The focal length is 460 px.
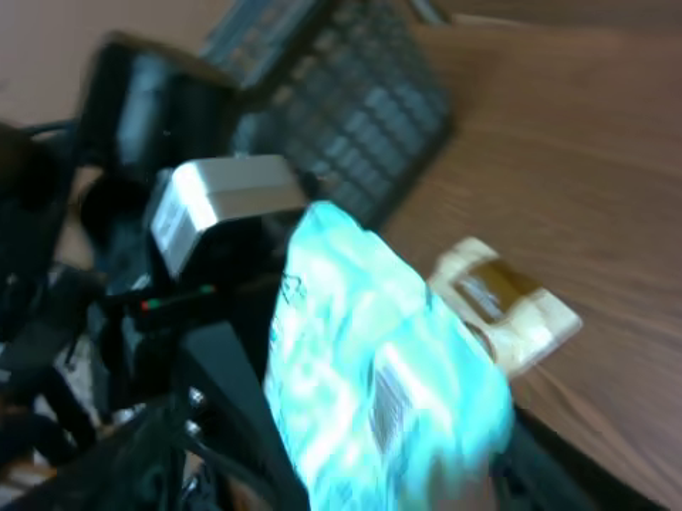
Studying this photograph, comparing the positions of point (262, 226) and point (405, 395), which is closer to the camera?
point (405, 395)

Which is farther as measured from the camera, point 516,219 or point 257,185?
point 516,219

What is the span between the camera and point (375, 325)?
0.102 m

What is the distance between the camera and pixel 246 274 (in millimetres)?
184

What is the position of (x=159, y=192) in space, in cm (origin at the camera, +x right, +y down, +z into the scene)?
(-6.1, -2.1, 15.5)

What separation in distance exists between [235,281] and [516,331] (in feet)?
1.033

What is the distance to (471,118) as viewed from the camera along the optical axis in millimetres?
627

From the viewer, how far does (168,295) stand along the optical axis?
181mm

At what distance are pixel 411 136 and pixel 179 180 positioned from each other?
484 millimetres

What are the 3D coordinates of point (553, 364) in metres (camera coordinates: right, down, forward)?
(0.183, 0.094, 0.393)

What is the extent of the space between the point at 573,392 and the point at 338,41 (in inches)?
15.75

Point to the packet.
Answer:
[381, 371]

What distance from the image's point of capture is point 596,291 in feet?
1.307

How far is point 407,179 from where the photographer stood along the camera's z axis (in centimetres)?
61.7

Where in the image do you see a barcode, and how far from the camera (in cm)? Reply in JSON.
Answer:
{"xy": [392, 405], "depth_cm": 9.3}

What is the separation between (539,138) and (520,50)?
0.591 ft

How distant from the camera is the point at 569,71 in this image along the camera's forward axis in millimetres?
548

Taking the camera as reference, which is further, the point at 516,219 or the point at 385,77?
the point at 385,77

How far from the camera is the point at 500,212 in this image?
513 millimetres
